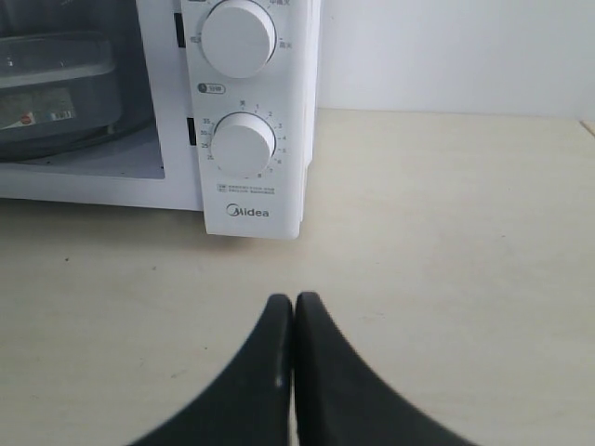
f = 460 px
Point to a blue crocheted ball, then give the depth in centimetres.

This photo doesn't show any blue crocheted ball.

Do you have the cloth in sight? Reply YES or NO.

NO.

Determine the distance from the spot at <125, 132> to the spot at <236, 54>. (Unit: centimetres)

23.1cm.

What's the distance to the spot at <475, 334> from the camera position in centimetres?

34.4cm.

